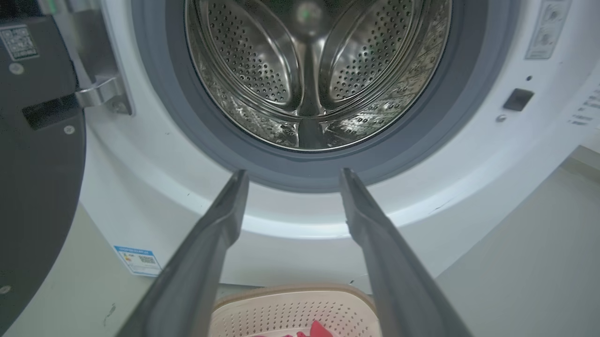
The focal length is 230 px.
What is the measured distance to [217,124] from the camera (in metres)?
0.299

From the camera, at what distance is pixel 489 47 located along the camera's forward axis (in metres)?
0.199

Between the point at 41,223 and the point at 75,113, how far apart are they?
106mm

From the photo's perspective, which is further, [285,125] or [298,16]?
[285,125]

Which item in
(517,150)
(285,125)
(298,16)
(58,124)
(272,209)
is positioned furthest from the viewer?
(285,125)

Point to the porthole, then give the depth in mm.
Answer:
(309, 70), 599 mm

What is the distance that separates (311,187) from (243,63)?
432 millimetres

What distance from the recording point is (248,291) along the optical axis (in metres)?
0.361

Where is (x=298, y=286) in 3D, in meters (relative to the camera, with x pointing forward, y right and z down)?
(0.379, 0.000, 0.205)

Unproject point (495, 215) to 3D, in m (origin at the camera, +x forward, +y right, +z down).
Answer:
(0.320, 0.280, 0.076)

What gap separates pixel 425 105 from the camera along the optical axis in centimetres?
27.8

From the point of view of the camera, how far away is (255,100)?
2.130ft

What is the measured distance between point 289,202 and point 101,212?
28.1 centimetres

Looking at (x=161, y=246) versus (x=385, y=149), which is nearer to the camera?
(x=385, y=149)

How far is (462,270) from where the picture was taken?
603 mm

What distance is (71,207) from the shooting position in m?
0.222

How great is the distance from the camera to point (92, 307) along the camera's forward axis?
17.27 inches

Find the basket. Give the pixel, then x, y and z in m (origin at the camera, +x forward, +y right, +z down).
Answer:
(286, 306), at (0.400, -0.022, 0.253)

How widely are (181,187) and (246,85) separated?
395 millimetres
